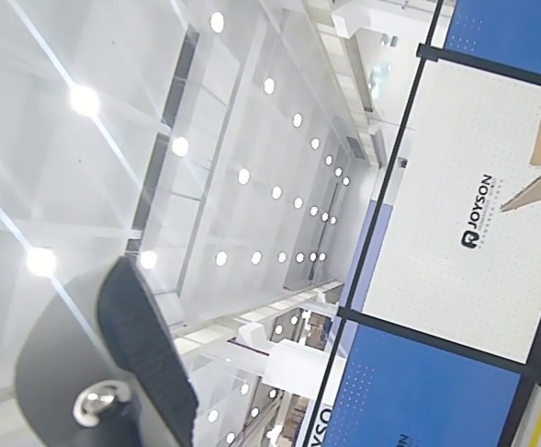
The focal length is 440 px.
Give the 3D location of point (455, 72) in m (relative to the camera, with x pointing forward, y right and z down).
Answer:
(2.262, 0.960, -0.804)

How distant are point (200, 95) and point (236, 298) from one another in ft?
17.450

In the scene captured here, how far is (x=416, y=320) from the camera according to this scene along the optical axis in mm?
2219

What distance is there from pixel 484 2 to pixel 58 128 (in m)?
6.899

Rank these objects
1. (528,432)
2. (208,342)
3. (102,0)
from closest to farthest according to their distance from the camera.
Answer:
(528,432)
(102,0)
(208,342)

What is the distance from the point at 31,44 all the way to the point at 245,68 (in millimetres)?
5071

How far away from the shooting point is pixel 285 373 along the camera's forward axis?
9.699 m

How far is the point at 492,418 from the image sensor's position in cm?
206.2

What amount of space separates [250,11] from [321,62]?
2826 millimetres

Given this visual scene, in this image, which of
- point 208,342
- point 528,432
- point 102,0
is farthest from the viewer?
point 208,342

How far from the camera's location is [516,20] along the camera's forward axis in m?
2.182

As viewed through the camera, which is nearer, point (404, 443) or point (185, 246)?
point (404, 443)

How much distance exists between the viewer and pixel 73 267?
28.345 ft

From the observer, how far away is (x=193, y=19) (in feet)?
30.543

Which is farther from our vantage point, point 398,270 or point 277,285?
point 277,285

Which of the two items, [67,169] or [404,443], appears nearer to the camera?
[404,443]

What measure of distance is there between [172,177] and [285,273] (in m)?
4.252

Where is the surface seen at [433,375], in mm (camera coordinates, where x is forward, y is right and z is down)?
(2165, 856, 805)

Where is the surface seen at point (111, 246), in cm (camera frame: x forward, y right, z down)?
(935.6, -311.6, 48.1)

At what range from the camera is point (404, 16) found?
10.637 meters

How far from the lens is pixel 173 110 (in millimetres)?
9807

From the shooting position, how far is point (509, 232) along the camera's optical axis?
2121mm

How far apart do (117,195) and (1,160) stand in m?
2.397
